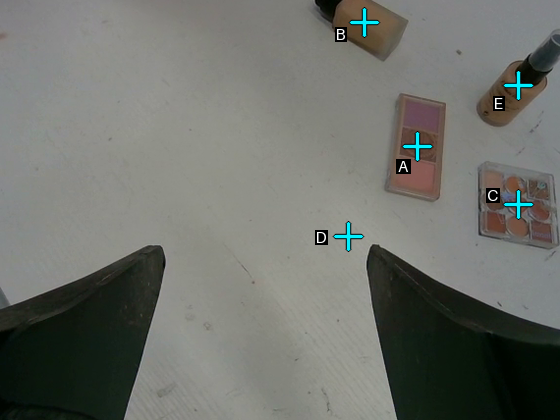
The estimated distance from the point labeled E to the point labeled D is 7.9 in.
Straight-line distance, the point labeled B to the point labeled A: 5.5 in.
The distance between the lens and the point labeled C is 13.4 in.
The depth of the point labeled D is 12.8 in.
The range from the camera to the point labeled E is 13.1 in.
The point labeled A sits 13.9 in from the camera.
